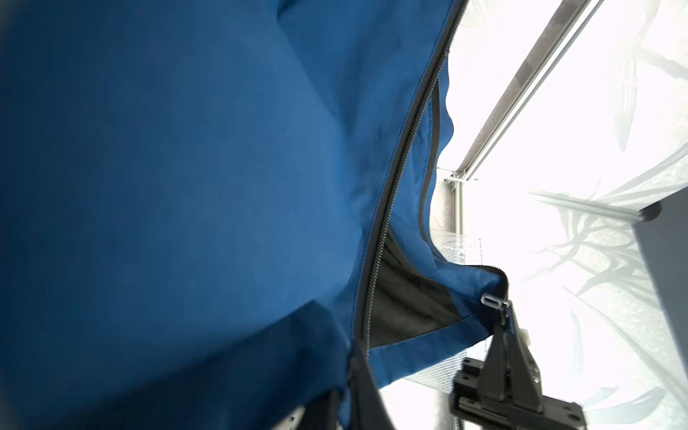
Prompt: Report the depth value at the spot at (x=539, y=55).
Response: 52.1 centimeters

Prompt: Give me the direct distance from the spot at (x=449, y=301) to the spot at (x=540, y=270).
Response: 67.6 centimeters

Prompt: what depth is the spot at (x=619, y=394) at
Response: 58.9 centimeters

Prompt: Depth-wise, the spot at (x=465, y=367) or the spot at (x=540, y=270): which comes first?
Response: The spot at (x=465, y=367)

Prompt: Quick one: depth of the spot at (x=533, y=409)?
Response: 19.7 centimeters

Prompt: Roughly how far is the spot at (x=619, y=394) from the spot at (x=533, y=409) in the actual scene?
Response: 70.1 centimeters

